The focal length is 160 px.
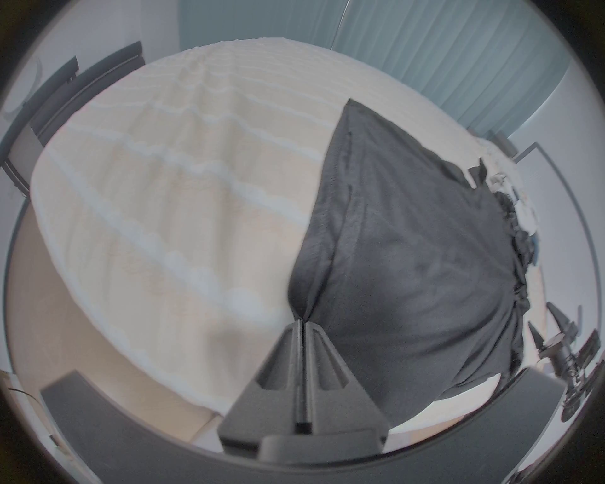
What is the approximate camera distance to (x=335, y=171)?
0.153m

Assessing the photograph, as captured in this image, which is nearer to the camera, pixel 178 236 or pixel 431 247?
pixel 178 236

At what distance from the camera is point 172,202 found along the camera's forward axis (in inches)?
4.10

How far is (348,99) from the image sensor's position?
0.247 metres

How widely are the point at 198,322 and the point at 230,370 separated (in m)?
0.035

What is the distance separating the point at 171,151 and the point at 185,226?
0.295 feet

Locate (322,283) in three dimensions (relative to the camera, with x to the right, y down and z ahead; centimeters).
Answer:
(1.5, 3.0, 11.4)

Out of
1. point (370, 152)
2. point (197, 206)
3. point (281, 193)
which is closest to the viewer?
point (197, 206)

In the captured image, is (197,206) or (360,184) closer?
(197,206)

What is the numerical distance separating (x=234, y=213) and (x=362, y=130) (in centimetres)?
20.9

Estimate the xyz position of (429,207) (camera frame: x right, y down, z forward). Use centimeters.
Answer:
(16.3, -4.4, 17.4)

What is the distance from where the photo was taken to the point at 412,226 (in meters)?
0.155

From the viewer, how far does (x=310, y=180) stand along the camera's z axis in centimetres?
14.1

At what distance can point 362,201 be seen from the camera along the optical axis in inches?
5.75

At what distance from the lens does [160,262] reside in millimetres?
89

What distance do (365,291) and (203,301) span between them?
0.379ft

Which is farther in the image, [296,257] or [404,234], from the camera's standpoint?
[404,234]

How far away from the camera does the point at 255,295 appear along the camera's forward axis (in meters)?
0.097

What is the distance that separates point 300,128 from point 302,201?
11.1 centimetres

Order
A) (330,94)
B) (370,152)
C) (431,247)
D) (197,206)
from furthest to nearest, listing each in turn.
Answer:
(330,94), (370,152), (431,247), (197,206)

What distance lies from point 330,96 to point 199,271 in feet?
1.096

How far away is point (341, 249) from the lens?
126mm

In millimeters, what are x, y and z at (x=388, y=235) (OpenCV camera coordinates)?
(81, -6, 142)
